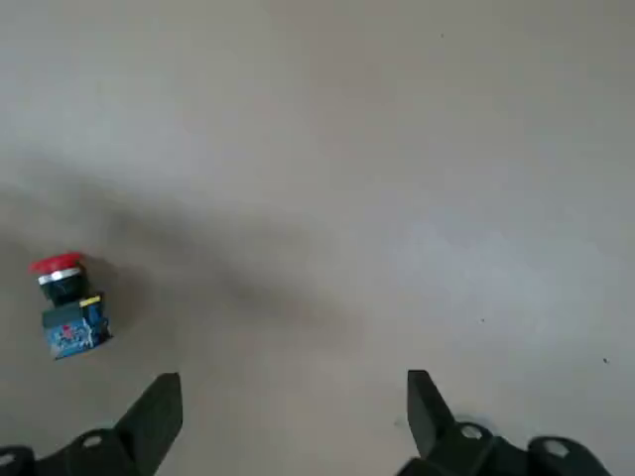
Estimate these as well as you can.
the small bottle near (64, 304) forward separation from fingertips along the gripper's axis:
140 mm
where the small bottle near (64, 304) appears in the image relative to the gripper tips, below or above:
above
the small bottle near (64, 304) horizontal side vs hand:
left
